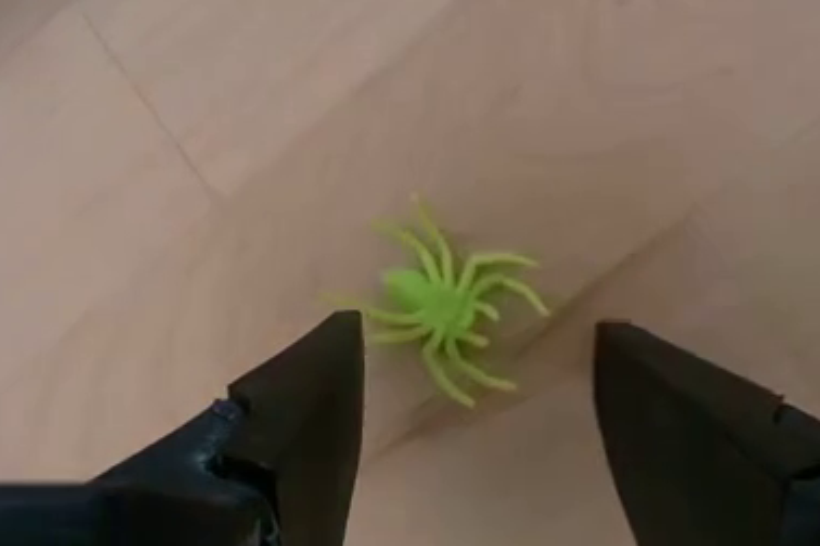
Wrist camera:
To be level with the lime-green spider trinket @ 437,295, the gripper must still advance 0.2 inches.
